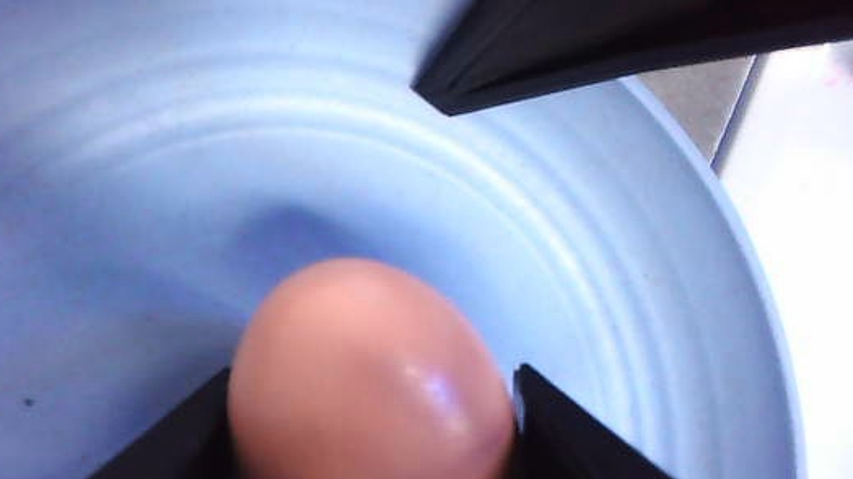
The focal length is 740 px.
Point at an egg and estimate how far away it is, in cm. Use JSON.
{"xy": [370, 404], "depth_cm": 9.6}
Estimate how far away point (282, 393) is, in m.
0.100
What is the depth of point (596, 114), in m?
0.150
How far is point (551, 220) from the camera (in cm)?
16.5
